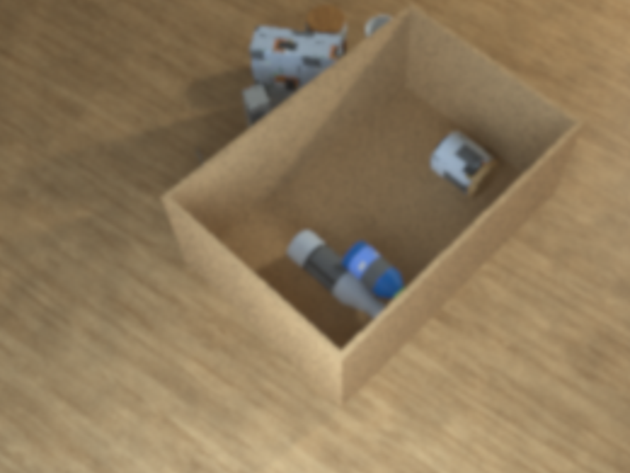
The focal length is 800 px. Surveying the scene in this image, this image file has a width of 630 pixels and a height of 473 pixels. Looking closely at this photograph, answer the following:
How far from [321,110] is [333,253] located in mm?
269

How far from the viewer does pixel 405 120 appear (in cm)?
163.2

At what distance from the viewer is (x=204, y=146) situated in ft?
5.31

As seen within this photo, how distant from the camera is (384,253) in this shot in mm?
1480

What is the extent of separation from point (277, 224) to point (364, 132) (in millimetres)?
274

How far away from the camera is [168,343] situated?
141.1 cm

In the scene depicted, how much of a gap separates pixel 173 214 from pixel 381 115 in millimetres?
533

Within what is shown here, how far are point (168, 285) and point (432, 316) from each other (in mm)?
480

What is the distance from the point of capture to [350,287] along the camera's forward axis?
1.38m

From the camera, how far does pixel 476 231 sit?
1262 mm

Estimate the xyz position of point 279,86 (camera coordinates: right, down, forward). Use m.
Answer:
(-0.066, -0.288, 1.547)

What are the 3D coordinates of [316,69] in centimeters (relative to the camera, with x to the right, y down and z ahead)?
(0.3, -30.9, 148.5)

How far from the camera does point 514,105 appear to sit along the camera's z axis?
144.2 cm

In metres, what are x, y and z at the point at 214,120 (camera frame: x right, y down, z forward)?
(-0.203, -0.236, 1.651)

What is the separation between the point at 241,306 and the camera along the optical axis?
1.40m

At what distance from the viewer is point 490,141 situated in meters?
1.57
